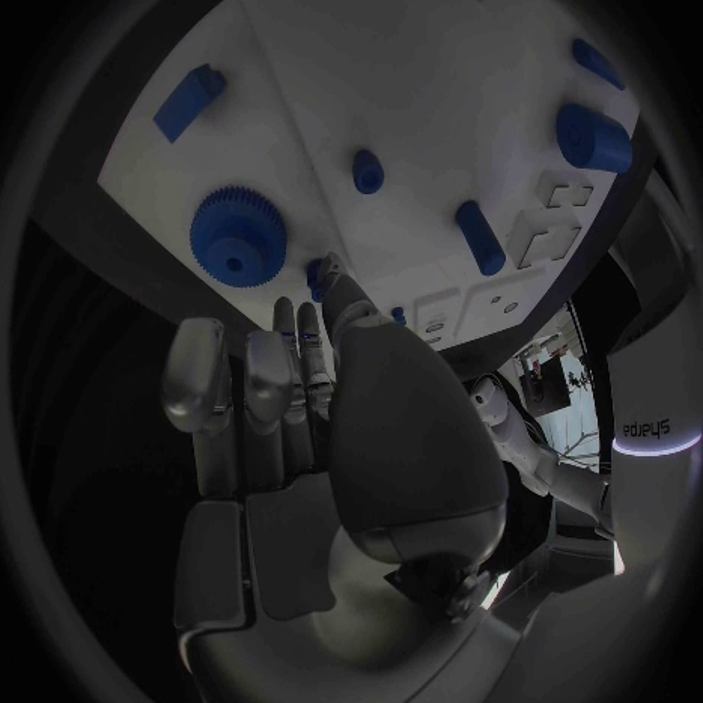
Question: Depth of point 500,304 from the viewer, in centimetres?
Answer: 22.5 centimeters.

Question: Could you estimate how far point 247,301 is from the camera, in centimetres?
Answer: 16.4 centimeters.

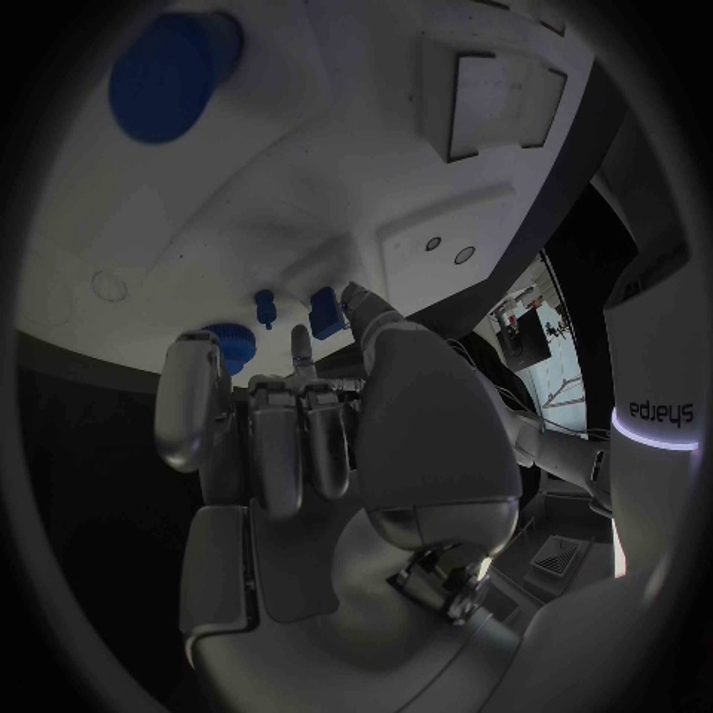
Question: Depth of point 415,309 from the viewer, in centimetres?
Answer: 25.4 centimeters.

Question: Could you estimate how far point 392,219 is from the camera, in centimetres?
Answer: 11.5 centimeters.

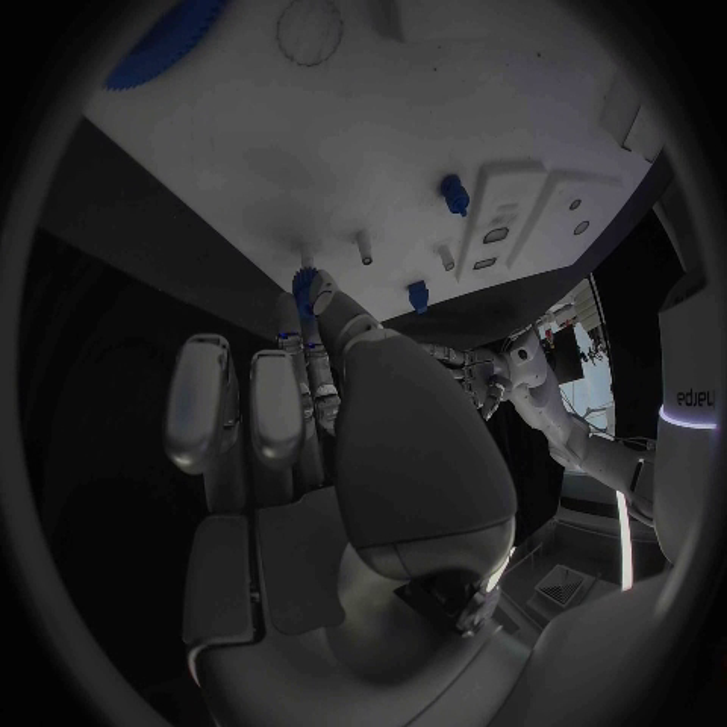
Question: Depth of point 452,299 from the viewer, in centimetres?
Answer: 26.5 centimeters.

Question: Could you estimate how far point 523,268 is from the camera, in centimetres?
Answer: 20.1 centimeters.

